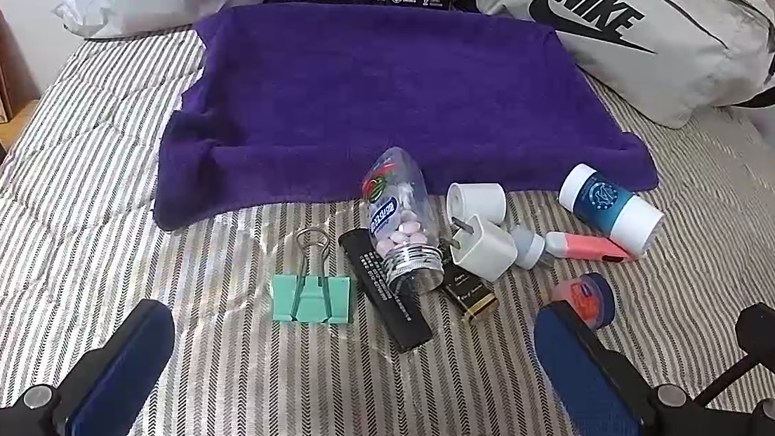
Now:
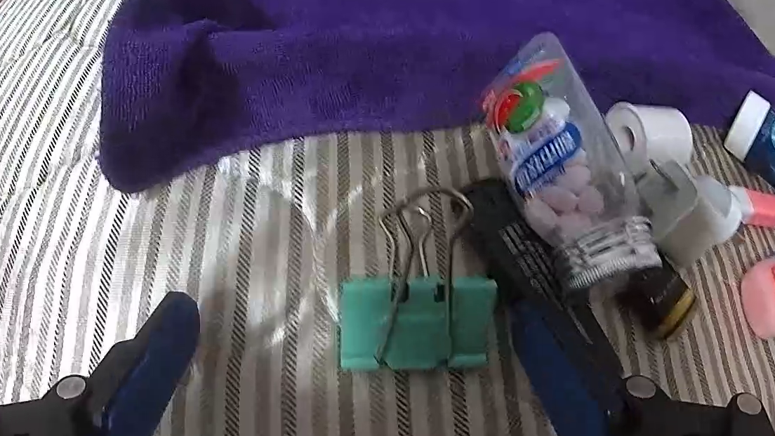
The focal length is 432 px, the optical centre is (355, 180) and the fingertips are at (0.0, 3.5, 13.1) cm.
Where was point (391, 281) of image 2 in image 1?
[296, 275]
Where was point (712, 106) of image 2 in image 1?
[549, 176]
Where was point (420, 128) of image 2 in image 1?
[329, 201]
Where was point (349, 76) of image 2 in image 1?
[288, 171]
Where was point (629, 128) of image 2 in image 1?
[458, 197]
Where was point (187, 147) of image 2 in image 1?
[199, 209]
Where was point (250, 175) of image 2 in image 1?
[233, 224]
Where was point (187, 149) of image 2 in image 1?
[199, 210]
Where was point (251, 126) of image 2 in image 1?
[234, 199]
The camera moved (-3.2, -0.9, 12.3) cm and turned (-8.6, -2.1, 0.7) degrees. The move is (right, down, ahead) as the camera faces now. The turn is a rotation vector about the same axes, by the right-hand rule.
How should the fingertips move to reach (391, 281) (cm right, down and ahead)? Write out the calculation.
Match in image 1: (296, 275)
Lens distortion: small
Corrected for the turn = (296, 275) rotated by (8.6, 2.1, -0.7) degrees = (314, 209)
Parallax in x = 314 - 391 = -77 px
Pixels from centre = 314 - 355 = -41 px
Depth = (focal length * move right - pixels from centre * move ahead) / parallax = (432 * (-3.2) - (-41) * 12.3) / (-77) = (-1382.4 - (-504.3)) / (-77) = -878.1 / (-77) = 11.4 cm
Right of the camera = (x - centre x) * depth / focal length = (391 - 355) * 11.4 / 432 = 1.0 cm
Down from the camera = (y - centre y) * depth / focal length = (281 - 180) * 11.4 / 432 = 2.7 cm
Offset = (right, down, depth) - fingertips = (1.0, 2.7, 11.4) - (0.0, 3.5, 13.1) = (1.0, -0.8, -1.7) cm
Between the fingers? maybe
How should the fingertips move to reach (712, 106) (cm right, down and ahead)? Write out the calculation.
Match in image 1: (549, 176)
Lens distortion: too large to triangulate
Estimated depth ~ 16.2 cm
Right of the camera ~ 18.2 cm
Down from the camera ~ -3.8 cm
Offset = (right, down, depth) - fingertips = (18.2, -3.8, 16.2) - (0.0, 3.5, 13.1) = (18.2, -7.3, 3.1) cm
Between the fingers? no
